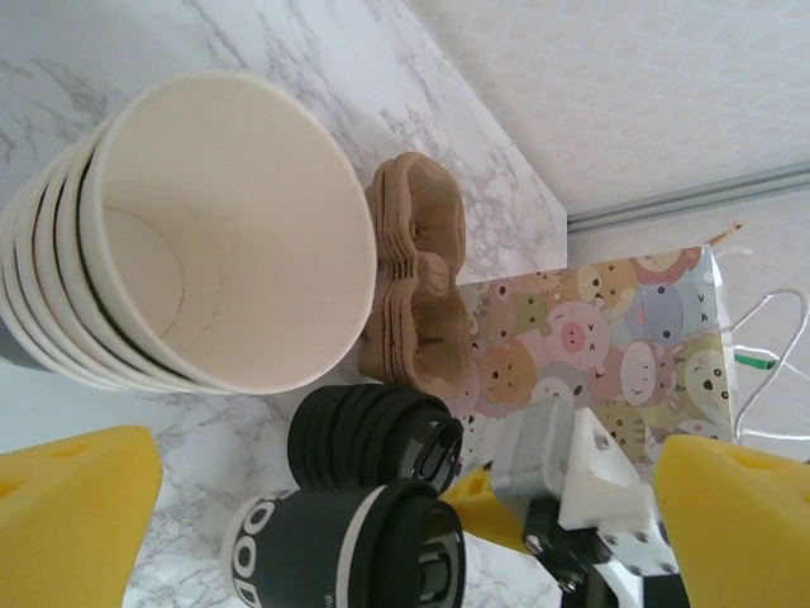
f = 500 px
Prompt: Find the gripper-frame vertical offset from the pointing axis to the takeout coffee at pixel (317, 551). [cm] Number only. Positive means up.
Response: -14.7

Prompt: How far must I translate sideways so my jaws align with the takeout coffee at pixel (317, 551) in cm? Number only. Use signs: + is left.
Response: 4.4

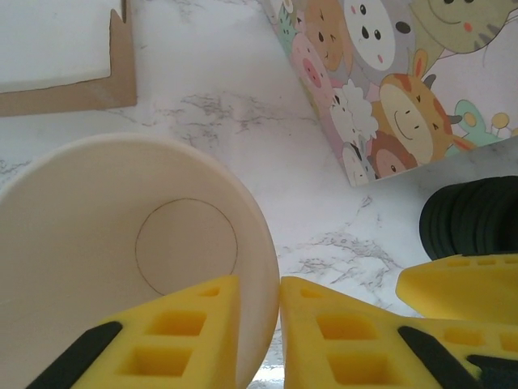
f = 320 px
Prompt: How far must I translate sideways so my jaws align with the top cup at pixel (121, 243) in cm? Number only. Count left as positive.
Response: 6.6

